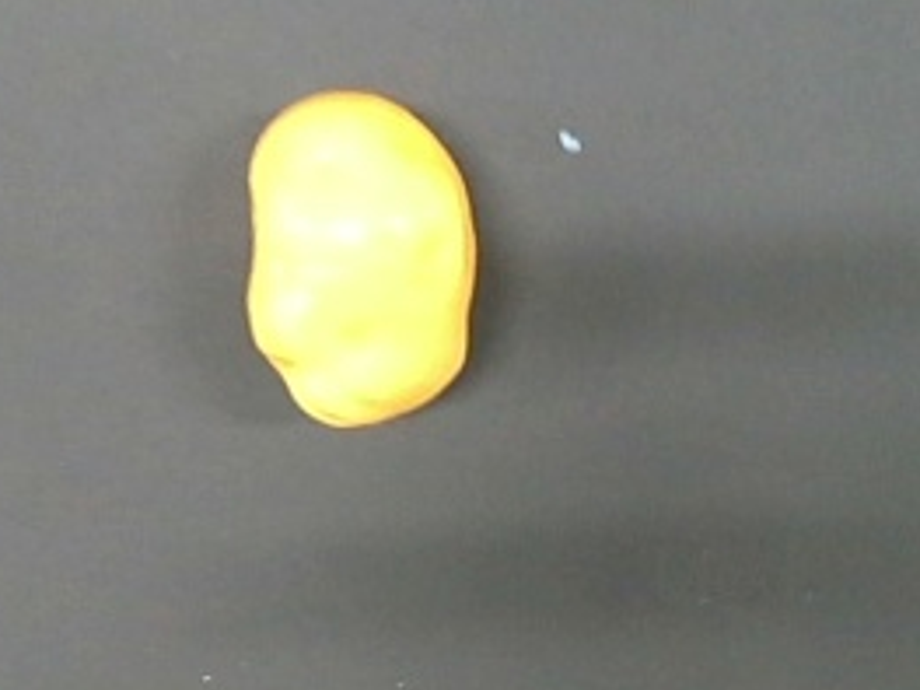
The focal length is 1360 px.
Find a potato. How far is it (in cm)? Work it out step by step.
Location: (362, 257)
Endpoints: (362, 92), (362, 425)
Size in pixels = 425 - 92 = 333 px
Physical size ~ 9.2 cm
Depth = focal length * physical size / size in pixels = 1360 * 9.2 / 333 = 37.6 cm
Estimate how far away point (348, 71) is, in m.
0.392
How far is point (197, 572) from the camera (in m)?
0.448
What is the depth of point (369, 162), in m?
0.362
